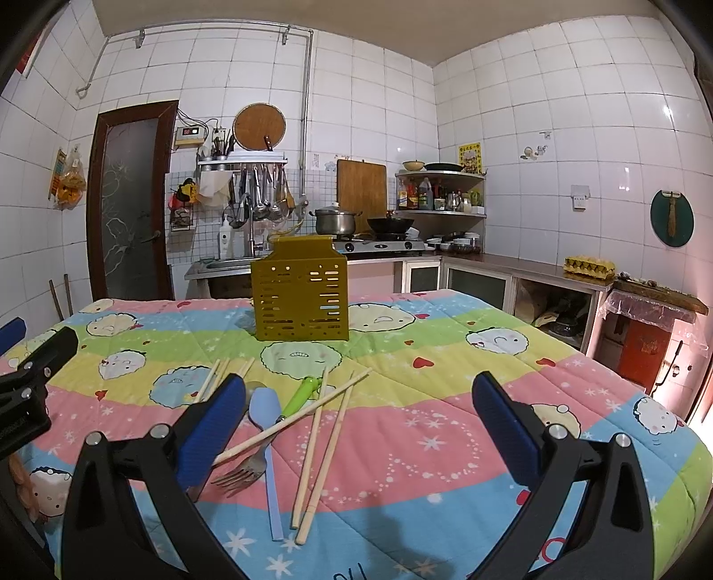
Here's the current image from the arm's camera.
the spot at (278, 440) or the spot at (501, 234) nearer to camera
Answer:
spot at (278, 440)
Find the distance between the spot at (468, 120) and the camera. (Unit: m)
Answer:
1.94
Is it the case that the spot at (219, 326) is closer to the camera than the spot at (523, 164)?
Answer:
yes
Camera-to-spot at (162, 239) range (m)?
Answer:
1.41
